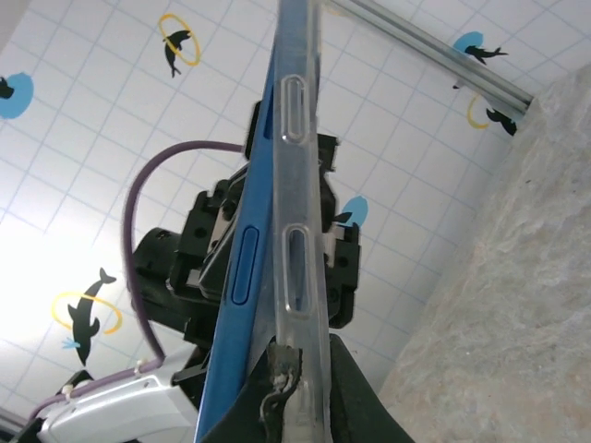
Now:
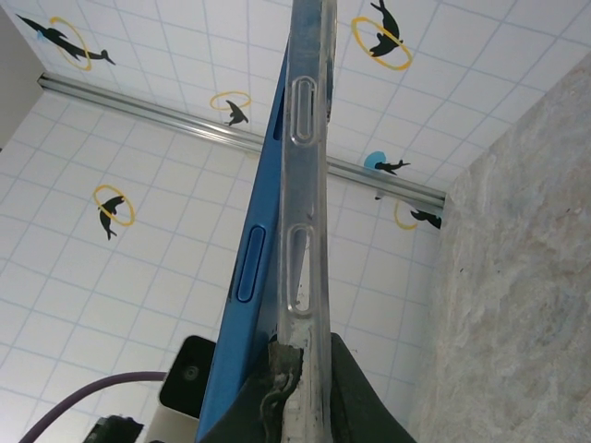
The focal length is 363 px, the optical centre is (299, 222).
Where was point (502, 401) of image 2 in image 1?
[535, 304]
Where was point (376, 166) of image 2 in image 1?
[467, 50]
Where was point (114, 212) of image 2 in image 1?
[179, 48]
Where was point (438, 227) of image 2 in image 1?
[511, 133]
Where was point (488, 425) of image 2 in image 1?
[513, 320]
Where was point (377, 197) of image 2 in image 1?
[455, 85]
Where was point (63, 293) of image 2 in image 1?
[127, 123]
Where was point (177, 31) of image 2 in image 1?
out of view
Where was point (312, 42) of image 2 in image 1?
moved
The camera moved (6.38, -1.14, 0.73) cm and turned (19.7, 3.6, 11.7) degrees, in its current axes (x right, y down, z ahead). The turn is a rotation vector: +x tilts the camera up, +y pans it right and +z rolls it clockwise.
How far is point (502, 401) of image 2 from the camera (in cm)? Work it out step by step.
Match in image 1: (535, 304)
Lens distortion: small
Without the rotation = (535, 304) rotated by (-19.7, -3.6, -11.7) degrees = (556, 389)
Parallax in x = 556 - 502 = 54 px
Pixels from centre = 556 - 299 = 257 px
Depth = (focal length · move right - pixels from centre · move ahead) / parallax = (363 · 6.38 - 257 · 0.73) / 54 = (2315.94 - 187.61) / 54 = 2128.33 / 54 = 39.4 cm
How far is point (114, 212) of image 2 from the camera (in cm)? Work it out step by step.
Match in image 1: (179, 48)
Lens distortion: small
Without the rotation = (179, 48) rotated by (-19.7, -3.6, -11.7) degrees = (146, 209)
Parallax in x = 146 - 114 = 32 px
Pixels from centre = 146 - 299 = -153 px
Depth = (focal length · move right - pixels from centre · move ahead) / parallax = (363 · 6.38 - (-153) · 0.73) / 32 = (2315.94 - (-111.69)) / 32 = 2427.63 / 32 = 75.9 cm
